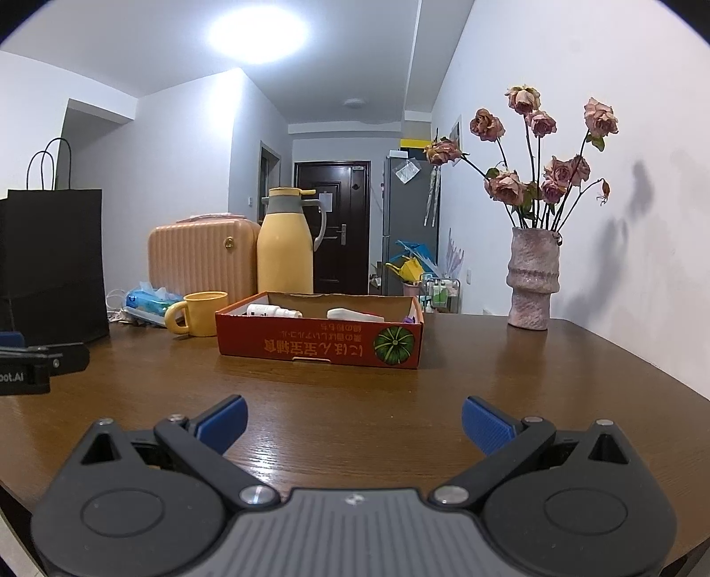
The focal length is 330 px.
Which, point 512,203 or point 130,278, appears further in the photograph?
point 130,278

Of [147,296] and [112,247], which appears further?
[112,247]

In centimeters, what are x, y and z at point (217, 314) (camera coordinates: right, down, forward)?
(-22.0, -0.9, 49.4)

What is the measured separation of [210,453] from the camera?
68 mm

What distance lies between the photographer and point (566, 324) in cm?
75.5

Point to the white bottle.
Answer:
(274, 310)

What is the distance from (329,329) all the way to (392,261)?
273.2 centimetres

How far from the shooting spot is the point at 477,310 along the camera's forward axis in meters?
1.824

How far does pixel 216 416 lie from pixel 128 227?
12.312ft

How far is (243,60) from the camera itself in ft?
7.587

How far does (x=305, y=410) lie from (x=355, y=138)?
16.308ft

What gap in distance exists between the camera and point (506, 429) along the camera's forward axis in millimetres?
97

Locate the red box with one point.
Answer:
(319, 337)

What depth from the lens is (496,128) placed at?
54.2 cm

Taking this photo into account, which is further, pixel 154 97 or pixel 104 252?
pixel 104 252

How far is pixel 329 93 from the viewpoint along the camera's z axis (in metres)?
3.245

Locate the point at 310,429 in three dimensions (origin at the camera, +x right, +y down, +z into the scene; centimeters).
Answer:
(-4.6, 10.9, 31.9)

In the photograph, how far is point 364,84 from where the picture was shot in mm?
3018

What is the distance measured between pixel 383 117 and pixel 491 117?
421.1 centimetres

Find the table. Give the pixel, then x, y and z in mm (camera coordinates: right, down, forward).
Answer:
[355,385], at (-1, 84, 424)
